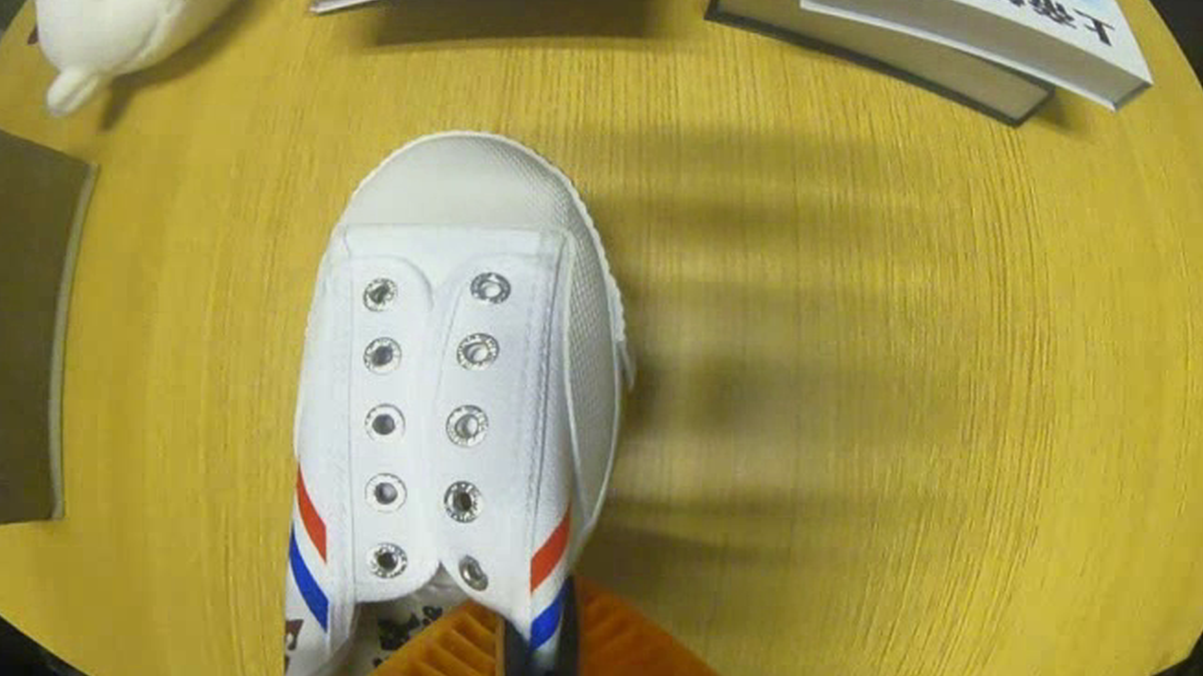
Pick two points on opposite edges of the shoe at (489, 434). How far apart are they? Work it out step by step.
True span ~ 7.6 cm
Opposite edges: (295, 423), (613, 442)
Apparent span = sqrt((613 - 295)**2 + (442 - 423)**2) = 319 px
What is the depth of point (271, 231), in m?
0.275
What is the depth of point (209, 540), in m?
0.259
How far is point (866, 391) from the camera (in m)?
0.215
